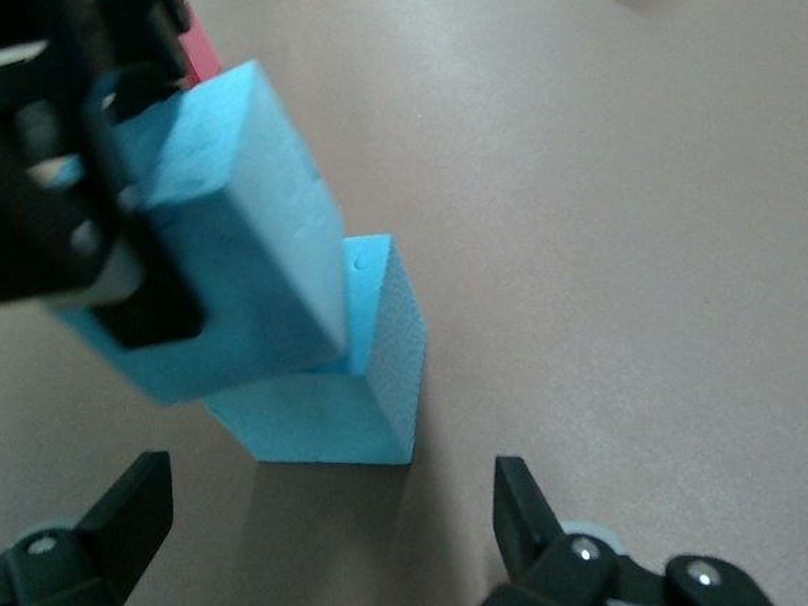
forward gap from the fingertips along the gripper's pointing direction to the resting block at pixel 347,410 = 0.010 metres.
